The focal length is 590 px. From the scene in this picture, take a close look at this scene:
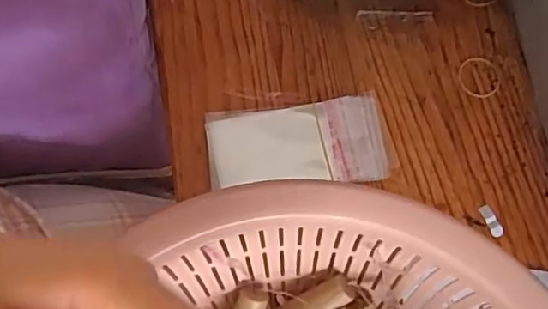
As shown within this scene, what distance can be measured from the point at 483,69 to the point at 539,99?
0.045 metres

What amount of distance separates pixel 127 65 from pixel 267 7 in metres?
0.113

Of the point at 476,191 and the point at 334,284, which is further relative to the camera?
the point at 476,191

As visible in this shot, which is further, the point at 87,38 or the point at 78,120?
the point at 78,120

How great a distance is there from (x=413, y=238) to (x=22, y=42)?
24.3cm

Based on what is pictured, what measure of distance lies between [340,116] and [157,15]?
157 millimetres

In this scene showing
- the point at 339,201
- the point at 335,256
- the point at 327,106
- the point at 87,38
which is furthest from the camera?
the point at 327,106

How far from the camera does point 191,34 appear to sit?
433mm

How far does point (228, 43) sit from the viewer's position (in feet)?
1.413

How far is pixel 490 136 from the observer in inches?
15.91

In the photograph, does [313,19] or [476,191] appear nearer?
[476,191]

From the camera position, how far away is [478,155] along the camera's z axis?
401 millimetres

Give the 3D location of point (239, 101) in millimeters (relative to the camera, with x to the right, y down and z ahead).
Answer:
(-24, -37, 413)

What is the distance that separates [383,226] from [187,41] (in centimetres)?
22.6

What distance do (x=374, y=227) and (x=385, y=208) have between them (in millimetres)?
11

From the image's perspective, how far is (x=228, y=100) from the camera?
1.356 feet

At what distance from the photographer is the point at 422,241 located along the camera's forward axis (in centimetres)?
27.5

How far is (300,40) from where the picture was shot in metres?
0.431

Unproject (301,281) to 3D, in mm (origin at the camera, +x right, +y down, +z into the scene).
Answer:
(16, 73, 336)

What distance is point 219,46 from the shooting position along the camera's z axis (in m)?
0.430

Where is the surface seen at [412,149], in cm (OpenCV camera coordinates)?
(9.6, -0.3, 40.4)

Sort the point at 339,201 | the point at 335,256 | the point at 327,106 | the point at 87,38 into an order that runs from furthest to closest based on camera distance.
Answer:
the point at 327,106 > the point at 87,38 > the point at 335,256 > the point at 339,201

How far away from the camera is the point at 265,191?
0.911ft
